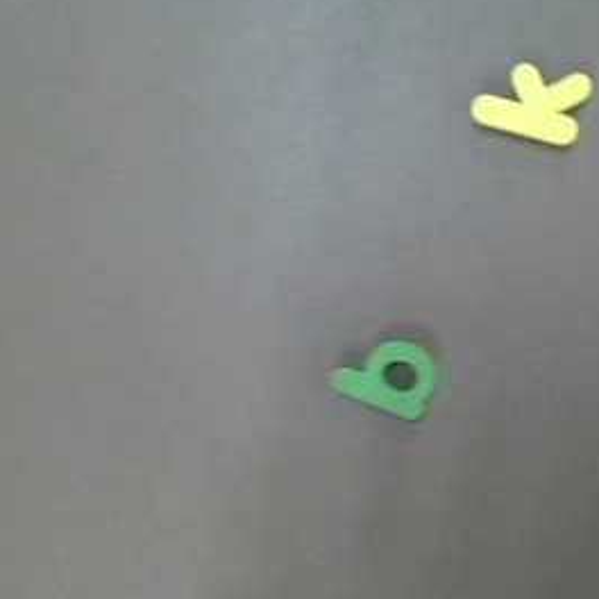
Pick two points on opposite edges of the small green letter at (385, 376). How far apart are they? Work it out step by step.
Real span ≈ 2.3 cm
Endpoints: (374, 404), (400, 341)
Span in pixels = √((400 - 374)² + (404 - 341)²) = 68 px
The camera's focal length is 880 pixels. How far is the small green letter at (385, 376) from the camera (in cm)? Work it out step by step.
Depth = focal length × real span / span in pixels = 880 × 2.3 / 68 = 29.8 cm
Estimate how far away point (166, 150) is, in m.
0.29
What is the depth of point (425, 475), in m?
0.31
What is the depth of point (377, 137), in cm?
28.8
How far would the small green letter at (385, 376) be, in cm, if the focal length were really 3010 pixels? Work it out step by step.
Depth = focal length × real span / span in pixels = 3010 × 2.3 / 68 = 101.8 cm
